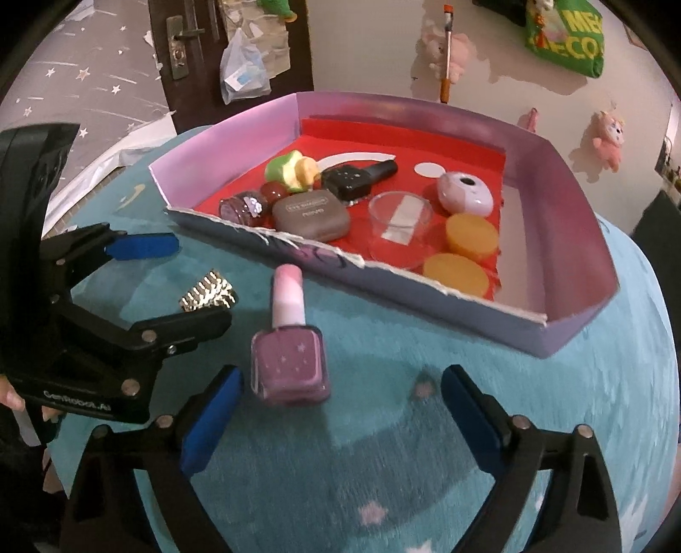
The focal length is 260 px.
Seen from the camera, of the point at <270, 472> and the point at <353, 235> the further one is the point at <353, 235>.
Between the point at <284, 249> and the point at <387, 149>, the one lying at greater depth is the point at <387, 149>.
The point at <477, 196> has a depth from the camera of 16.8 centimetres.
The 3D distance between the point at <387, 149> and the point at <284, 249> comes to 20.7 centimetres.
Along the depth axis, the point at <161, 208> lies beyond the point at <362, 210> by 4.0 centimetres.
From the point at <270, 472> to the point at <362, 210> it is 18.7 centimetres.
